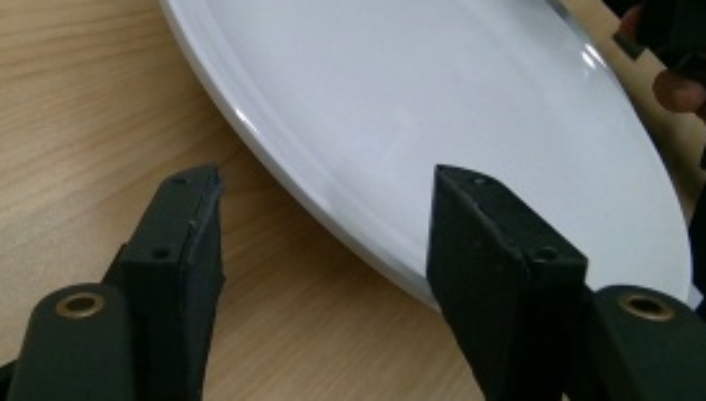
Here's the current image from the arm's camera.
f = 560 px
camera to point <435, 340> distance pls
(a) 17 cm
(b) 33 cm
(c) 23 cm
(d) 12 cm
(a)
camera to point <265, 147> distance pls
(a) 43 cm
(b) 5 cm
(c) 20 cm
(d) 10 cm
(d)
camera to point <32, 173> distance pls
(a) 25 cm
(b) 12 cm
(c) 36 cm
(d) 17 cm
(b)
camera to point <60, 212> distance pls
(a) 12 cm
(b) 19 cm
(a)
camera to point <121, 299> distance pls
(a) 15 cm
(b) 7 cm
(b)
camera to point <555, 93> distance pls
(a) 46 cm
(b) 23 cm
(b)
